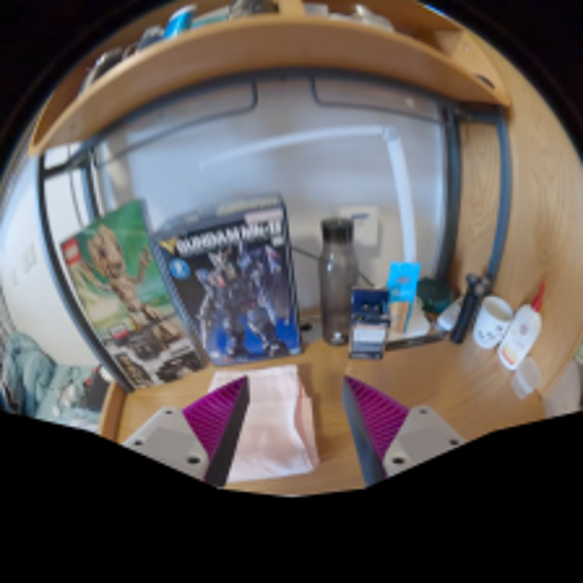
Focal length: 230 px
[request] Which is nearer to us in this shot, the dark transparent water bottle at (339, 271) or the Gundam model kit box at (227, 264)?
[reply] the Gundam model kit box
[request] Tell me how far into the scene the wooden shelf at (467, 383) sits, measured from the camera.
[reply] 318 mm
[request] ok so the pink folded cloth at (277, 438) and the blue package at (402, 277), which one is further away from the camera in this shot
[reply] the blue package
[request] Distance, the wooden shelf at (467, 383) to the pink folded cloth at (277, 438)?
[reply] 373 mm
